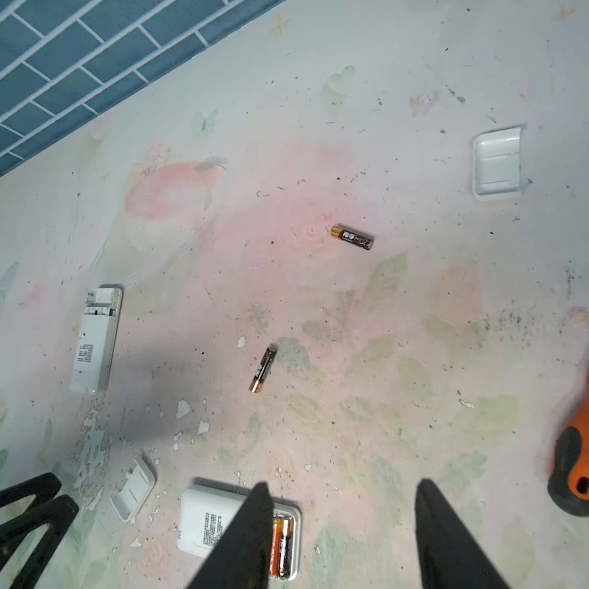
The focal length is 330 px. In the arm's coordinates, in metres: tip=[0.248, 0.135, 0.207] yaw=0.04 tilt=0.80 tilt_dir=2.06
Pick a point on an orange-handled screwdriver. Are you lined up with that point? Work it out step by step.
Orange-handled screwdriver: pixel (587, 444)
Spot straight below the gripper: (435, 429)
Gap right in the picture ≈ 0.096 m
Gap up in the picture ≈ -0.003 m
Picture right, in the arm's axes = (cos(yaw), sin(yaw)) = (cos(0.04), sin(0.04)) = (0.999, 0.040)
Picture up, in the arm's axes = (-sin(yaw), cos(yaw)) = (-0.040, 0.999)
Move = gap right × picture right + gap up × picture up = 0.096 × (0.999, 0.040) + (-0.003) × (-0.040, 0.999) = (0.096, 0.001) m
Goal = tip + move = (0.248, 0.135) + (0.096, 0.001) = (0.344, 0.136) m
Distance to move = √(0.096² + 0.001²) = 0.096 m
Lined up (within 0.02 m)? 0.096 ≥ 0.02, so no
